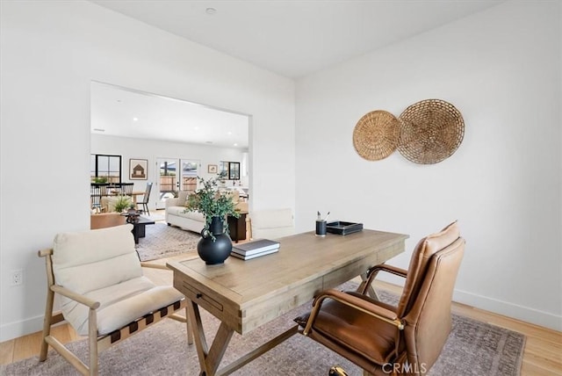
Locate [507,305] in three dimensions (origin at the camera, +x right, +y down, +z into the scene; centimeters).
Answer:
(201, 104, 239)

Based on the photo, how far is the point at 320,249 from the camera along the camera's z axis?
5.95ft

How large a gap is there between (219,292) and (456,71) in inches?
115

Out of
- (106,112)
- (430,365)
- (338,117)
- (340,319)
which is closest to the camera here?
(430,365)

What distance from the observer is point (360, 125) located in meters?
3.36

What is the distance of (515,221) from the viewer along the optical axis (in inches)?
92.2

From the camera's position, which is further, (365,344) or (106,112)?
(106,112)

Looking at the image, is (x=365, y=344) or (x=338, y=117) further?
(x=338, y=117)

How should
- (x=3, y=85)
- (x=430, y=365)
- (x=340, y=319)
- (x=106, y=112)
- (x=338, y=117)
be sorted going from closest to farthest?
(x=430, y=365) → (x=340, y=319) → (x=3, y=85) → (x=338, y=117) → (x=106, y=112)

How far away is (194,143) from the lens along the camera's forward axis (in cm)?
1069

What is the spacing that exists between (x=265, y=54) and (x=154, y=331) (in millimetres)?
3168

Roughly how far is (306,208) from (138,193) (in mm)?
6563

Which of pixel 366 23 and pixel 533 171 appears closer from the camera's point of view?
pixel 533 171

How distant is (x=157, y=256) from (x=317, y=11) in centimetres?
384

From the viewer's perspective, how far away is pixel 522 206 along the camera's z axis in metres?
2.30

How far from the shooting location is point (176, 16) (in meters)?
2.56

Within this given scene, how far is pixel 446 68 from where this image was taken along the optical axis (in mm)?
2695

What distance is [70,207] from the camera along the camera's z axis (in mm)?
2273

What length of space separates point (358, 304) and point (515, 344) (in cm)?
170

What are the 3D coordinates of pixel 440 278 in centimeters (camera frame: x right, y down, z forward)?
(62, 35, 104)

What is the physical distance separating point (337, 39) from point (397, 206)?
1.99m

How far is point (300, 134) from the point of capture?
4129 mm

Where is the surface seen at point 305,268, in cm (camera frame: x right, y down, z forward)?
(13, 43, 145)
